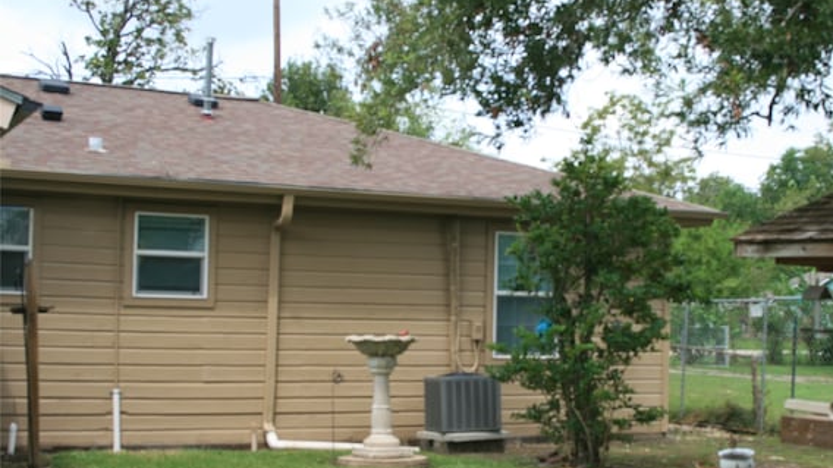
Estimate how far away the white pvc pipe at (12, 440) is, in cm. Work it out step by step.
Edge pixels: (13, 422), (10, 455)
True size ≈ 31.1 cm
Size in the image = √((13 - 10)² + (455 - 422)²) = 33 px
Focal length ≈ 1120 px
Depth = focal length · true size / size in the image = 1120 · 31.1 / 33 = 1055.5 cm
